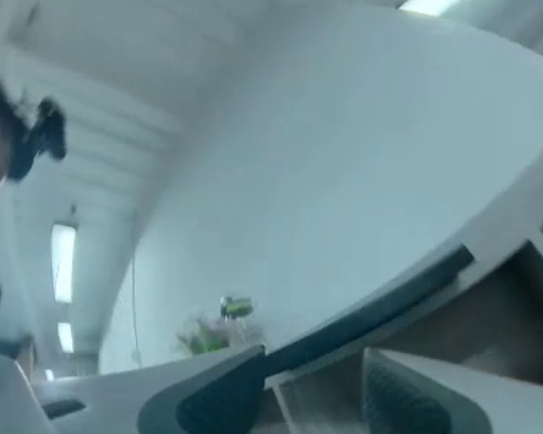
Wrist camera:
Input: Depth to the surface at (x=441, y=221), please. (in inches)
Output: 9.9 inches or so.
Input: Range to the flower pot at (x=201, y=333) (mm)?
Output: About 445 millimeters.
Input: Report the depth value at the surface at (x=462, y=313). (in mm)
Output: Around 191 millimeters.
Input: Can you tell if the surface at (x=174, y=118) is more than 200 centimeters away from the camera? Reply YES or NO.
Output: NO.
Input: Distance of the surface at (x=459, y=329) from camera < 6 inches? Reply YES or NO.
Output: NO.
